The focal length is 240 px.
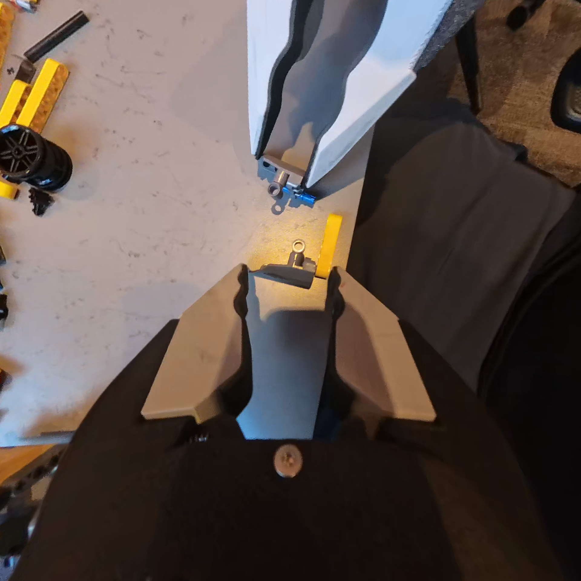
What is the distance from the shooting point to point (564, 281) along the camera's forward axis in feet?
0.685

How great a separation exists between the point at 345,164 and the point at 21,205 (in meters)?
0.213

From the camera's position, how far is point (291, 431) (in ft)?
0.509

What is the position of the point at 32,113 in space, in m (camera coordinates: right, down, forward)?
(-0.161, -0.110, 0.152)

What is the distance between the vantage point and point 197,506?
4.4 cm

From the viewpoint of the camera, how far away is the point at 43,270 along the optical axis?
0.521 ft

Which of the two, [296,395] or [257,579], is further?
[296,395]

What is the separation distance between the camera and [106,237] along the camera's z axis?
0.520 ft

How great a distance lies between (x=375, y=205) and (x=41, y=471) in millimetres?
300

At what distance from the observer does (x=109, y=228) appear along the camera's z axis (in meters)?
0.159

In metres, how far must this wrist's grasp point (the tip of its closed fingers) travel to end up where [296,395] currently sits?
0.082

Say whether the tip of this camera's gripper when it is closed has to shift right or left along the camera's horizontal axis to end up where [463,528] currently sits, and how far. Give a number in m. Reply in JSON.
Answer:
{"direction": "right", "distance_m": 0.030}

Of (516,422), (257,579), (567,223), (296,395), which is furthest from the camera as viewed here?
(567,223)

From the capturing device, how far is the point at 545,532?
17.3 centimetres

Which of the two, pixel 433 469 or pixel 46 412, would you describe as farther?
pixel 46 412

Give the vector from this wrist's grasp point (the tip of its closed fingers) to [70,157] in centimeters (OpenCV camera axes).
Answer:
(-14.3, -7.2, 0.7)

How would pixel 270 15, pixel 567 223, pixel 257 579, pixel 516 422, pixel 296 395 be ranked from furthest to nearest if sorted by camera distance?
pixel 567 223 > pixel 516 422 > pixel 296 395 > pixel 270 15 > pixel 257 579

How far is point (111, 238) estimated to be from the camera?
158 mm

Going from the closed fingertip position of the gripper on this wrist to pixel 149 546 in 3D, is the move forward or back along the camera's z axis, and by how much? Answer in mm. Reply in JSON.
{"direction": "back", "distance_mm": 113}

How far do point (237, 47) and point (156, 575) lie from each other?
235 mm

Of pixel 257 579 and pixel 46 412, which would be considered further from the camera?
pixel 46 412

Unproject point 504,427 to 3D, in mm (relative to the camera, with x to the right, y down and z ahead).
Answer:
(172, 110, 196)

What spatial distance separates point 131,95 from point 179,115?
3.5 centimetres

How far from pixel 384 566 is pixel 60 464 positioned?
0.217 feet

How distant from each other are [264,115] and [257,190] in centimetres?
4.5

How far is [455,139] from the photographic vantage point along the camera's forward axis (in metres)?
0.240

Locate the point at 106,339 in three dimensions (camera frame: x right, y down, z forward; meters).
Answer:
(-0.119, 0.032, 0.158)
